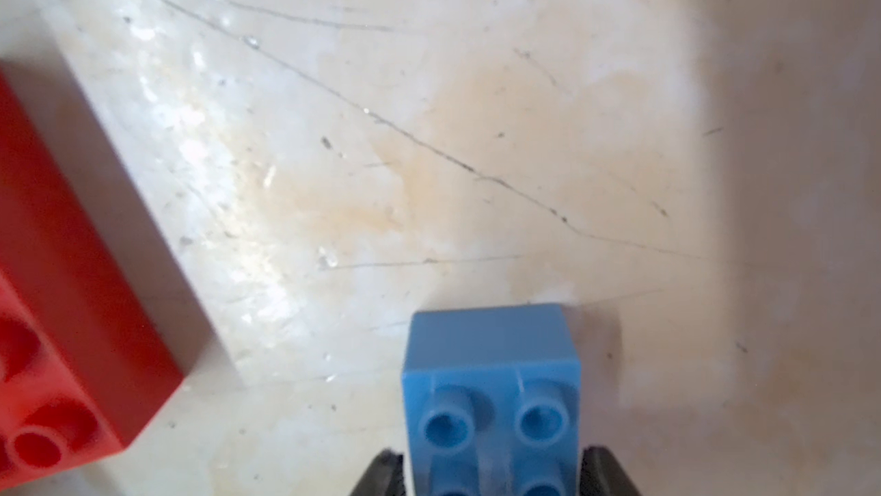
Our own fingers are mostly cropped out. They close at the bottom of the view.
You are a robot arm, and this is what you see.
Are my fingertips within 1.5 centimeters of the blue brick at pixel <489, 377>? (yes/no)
no
